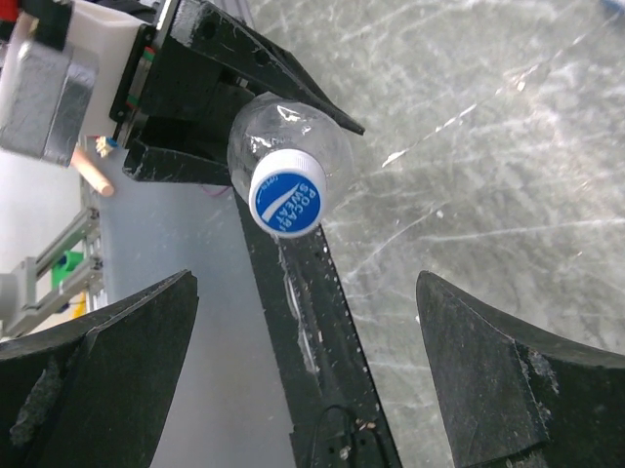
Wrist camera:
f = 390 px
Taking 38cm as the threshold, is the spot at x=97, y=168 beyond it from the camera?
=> Yes
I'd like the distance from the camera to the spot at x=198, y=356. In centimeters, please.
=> 55.3
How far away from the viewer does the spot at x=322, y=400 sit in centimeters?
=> 42.0
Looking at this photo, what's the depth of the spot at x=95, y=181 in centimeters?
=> 79.3
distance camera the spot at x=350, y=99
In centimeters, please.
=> 47.9
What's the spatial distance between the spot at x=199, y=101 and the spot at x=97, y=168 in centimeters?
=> 74.9
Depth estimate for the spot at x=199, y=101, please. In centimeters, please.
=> 21.5
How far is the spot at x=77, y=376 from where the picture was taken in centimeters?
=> 7.8
